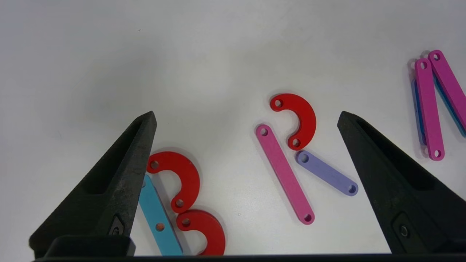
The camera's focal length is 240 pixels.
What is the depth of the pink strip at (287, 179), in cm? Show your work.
Actual size ≈ 13.3 cm
Opposite edges: (259, 125), (310, 224)
Apparent size = √((310 - 259)² + (224 - 125)²) = 111 px
Distance = focal length × actual size / apparent size = 240 × 13.3 / 111 = 28.8 cm
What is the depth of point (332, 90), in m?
0.288
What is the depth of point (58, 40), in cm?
25.4
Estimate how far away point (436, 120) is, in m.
0.293
